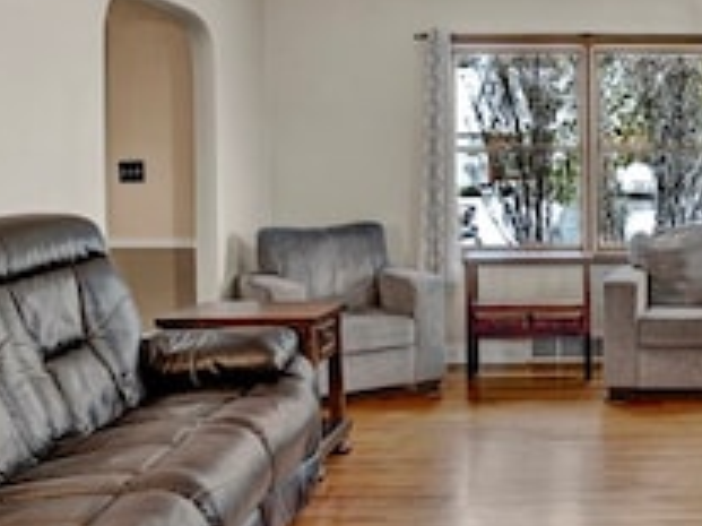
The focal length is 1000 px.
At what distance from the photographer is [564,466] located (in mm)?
4184

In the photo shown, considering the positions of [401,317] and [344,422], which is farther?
[401,317]

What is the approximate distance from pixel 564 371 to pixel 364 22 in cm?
255

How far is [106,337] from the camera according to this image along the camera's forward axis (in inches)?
150

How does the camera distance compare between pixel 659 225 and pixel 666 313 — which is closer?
pixel 666 313

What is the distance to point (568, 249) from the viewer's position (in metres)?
6.37

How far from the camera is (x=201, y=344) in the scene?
152 inches

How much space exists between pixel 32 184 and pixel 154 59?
2.58m

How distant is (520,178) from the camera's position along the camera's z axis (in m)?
6.42

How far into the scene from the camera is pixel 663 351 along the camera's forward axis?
5190 millimetres

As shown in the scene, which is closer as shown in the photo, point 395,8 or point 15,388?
point 15,388

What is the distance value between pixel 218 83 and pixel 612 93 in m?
2.37

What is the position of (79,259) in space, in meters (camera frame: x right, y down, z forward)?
(-0.90, -0.03, 3.92)

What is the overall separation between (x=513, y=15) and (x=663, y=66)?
3.33 feet

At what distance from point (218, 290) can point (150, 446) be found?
285cm

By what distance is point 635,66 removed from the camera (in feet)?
20.3

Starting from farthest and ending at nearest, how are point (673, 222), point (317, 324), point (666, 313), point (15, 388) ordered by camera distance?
point (673, 222)
point (666, 313)
point (317, 324)
point (15, 388)

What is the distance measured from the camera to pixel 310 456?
382 centimetres

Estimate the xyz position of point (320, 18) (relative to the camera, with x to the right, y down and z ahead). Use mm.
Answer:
(-159, -1559, 6552)

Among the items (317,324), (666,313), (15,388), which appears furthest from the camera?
(666,313)

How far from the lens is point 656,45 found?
6071mm

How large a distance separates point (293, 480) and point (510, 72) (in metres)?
3.53

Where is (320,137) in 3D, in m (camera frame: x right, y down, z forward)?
(-0.15, -0.81, 6.63)
